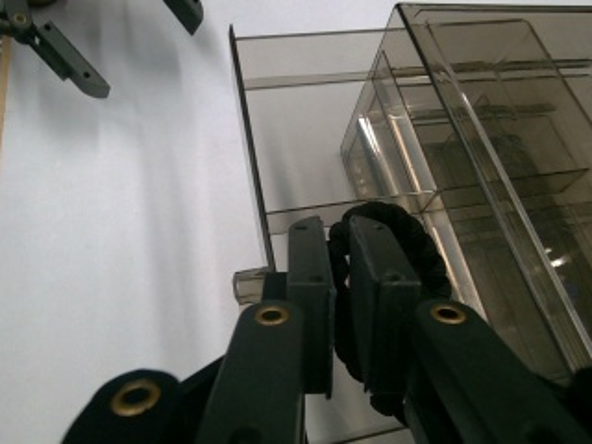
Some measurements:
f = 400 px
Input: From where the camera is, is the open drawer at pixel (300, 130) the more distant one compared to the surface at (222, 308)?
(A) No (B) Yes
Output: (B)
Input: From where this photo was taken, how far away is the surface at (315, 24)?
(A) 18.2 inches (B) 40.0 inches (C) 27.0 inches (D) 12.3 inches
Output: (D)
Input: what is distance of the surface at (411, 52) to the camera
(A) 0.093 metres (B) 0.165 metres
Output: (B)
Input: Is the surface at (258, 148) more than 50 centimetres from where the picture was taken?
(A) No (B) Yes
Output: (A)
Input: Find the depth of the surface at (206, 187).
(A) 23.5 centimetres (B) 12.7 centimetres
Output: (A)
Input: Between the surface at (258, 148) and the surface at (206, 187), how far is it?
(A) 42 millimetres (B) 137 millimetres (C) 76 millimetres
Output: (A)
